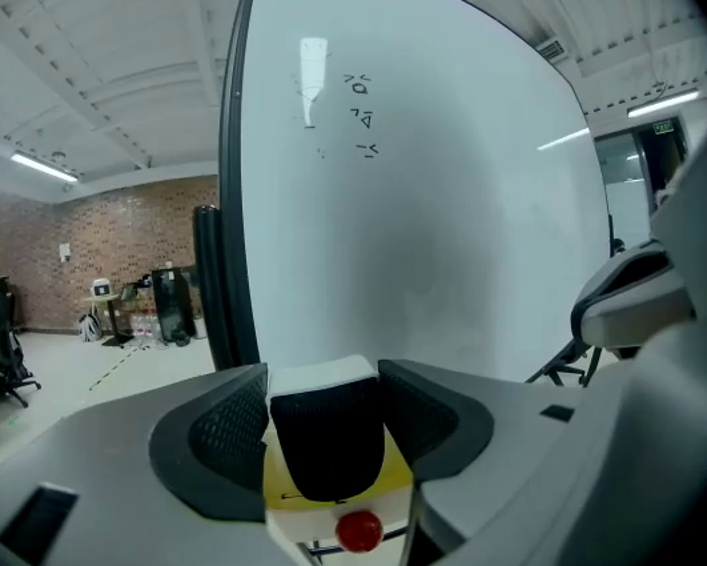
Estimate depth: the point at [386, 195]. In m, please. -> Roughly 0.176 m from the viewpoint.
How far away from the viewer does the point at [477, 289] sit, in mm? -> 224 mm.
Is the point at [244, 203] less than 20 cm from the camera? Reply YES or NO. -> YES
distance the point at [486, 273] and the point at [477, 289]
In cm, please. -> About 2.4 cm, straight-line.
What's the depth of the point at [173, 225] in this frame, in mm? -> It's about 2256 mm away.
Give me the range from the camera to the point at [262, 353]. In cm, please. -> That's 16.4 cm.
